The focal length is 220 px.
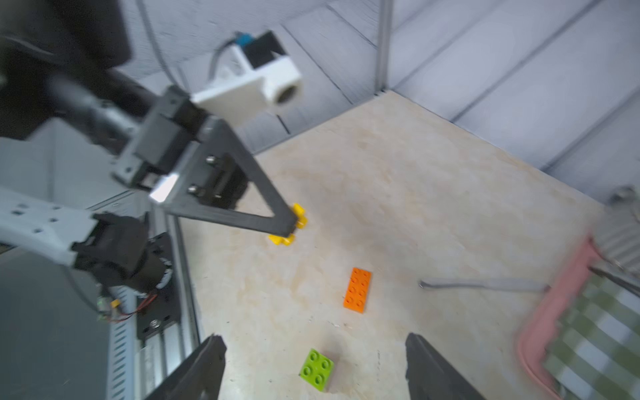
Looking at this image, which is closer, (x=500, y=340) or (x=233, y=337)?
(x=500, y=340)

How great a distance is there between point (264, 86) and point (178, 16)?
1.392ft

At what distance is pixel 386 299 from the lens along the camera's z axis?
0.352 meters

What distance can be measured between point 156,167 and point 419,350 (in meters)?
0.159

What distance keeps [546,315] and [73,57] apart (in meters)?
0.549

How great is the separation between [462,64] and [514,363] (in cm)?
55.8

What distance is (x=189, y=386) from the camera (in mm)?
68

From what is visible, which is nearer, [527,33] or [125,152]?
[125,152]

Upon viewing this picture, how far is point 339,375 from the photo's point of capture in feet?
1.000

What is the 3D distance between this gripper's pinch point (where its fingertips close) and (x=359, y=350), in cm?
26.7

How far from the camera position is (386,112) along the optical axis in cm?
63.6

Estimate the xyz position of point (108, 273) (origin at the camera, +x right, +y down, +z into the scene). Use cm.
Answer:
(-29.0, 8.0, 31.3)

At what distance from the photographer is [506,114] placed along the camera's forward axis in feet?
1.601

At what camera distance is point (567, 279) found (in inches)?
12.87

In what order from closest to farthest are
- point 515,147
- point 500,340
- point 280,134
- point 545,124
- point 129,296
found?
1. point 500,340
2. point 129,296
3. point 545,124
4. point 515,147
5. point 280,134

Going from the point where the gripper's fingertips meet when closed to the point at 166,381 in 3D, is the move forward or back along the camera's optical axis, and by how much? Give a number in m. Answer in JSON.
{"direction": "back", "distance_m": 0.027}

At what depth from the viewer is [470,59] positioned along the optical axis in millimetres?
502

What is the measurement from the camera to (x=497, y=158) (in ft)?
1.561

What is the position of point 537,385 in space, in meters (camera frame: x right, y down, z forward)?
(0.267, 0.195, 0.268)

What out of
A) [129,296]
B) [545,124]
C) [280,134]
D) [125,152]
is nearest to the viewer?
[125,152]

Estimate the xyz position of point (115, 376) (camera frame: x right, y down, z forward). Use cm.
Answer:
(-29.4, 22.6, 32.8)

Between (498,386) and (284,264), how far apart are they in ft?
1.087

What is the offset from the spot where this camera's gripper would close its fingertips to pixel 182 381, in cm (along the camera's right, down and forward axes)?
(-4.1, -0.3, -2.7)

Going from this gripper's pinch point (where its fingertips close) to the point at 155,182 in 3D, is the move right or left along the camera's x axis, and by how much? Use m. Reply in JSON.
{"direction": "left", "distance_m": 0.103}

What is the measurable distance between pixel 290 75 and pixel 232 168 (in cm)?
7.9

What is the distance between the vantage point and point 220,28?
0.470m

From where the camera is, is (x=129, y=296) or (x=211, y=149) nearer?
(x=211, y=149)
